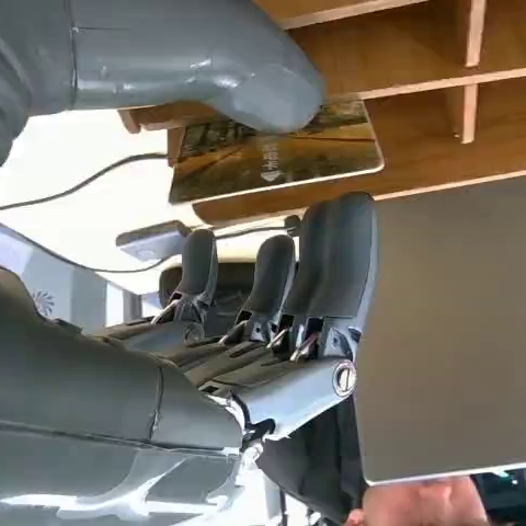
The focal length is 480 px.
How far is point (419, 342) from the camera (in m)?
0.30
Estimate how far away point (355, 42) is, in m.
0.15
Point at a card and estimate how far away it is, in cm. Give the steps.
Location: (287, 148)
Opposite edges: (173, 163), (374, 134)
Apparent size = √((374 - 173)² + (163 - 134)²) = 203 px
Actual size ≈ 5.6 cm
Distance = focal length × actual size / apparent size = 480 × 5.6 / 203 = 13.2 cm
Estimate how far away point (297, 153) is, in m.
0.13
